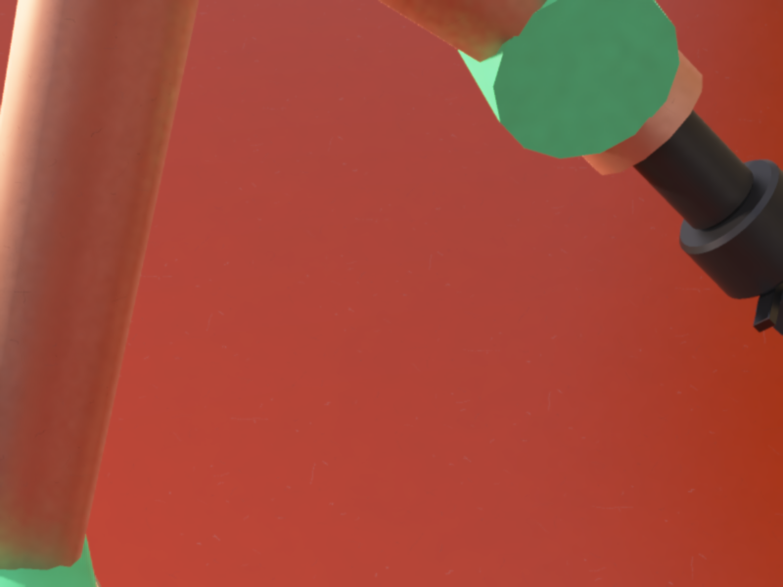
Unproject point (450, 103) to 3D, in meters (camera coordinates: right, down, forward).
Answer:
(0.090, -0.289, 3.032)

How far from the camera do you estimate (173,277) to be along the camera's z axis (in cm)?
265.8

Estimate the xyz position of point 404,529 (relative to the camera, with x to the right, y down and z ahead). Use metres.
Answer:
(0.015, 0.270, 2.282)

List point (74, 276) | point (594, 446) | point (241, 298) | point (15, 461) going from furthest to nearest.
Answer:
point (241, 298), point (594, 446), point (15, 461), point (74, 276)

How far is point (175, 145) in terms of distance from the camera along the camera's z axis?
2.917 metres

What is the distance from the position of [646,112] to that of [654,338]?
65.37 inches

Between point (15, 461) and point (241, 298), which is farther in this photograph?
point (241, 298)

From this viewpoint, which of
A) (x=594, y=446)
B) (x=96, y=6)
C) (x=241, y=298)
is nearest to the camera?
(x=96, y=6)

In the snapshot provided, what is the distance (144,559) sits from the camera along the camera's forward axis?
2233 mm

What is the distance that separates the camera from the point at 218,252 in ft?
8.875

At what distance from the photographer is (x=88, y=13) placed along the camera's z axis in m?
0.761

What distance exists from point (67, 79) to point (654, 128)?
30.1cm

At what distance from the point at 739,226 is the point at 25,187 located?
1.174ft

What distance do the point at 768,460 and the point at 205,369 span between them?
2.305 ft

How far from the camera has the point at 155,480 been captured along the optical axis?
2.337m

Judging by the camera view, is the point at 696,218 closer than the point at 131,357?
Yes

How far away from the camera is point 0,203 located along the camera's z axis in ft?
2.699

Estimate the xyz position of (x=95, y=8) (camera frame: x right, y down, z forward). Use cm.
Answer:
(-11.2, -10.8, 75.9)

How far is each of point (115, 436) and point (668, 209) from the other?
0.884 meters

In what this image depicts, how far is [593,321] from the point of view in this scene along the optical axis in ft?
8.547

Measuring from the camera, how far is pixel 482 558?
7.378ft

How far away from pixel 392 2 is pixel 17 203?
0.602 ft
